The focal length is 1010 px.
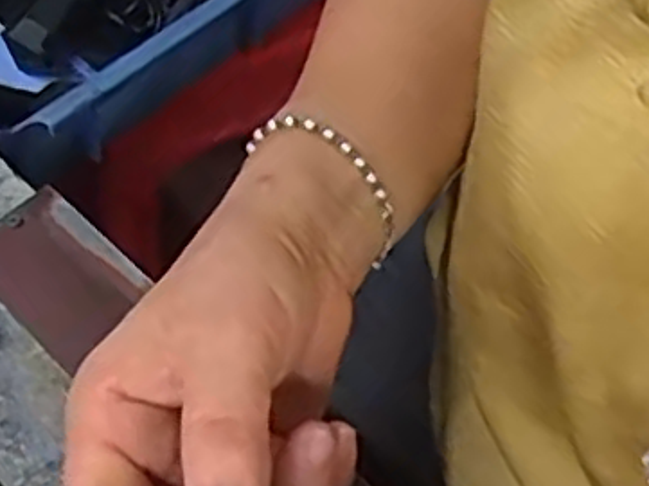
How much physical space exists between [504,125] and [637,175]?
44 mm

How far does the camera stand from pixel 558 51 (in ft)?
0.917

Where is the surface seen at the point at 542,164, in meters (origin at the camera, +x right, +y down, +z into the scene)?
(0.057, -0.021, 0.278)

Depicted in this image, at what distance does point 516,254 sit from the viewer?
29.6 centimetres

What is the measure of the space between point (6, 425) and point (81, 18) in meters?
0.379

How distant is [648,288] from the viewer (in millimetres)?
262

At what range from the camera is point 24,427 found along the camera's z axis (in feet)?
1.168

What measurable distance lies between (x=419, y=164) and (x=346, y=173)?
2.14 inches

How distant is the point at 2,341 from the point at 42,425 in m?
0.038

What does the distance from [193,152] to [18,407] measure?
1.251 ft

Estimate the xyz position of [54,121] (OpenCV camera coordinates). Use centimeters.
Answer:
(-15.6, -7.0, 56.8)

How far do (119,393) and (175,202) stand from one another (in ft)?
1.539

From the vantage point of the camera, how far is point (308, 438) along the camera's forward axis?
28.0 cm

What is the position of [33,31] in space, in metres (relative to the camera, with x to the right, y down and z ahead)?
(-0.194, -0.140, 0.645)

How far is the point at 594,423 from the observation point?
0.296 meters

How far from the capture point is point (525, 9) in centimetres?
28.7

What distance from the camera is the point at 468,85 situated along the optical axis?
1.325 ft

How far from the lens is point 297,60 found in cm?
74.8
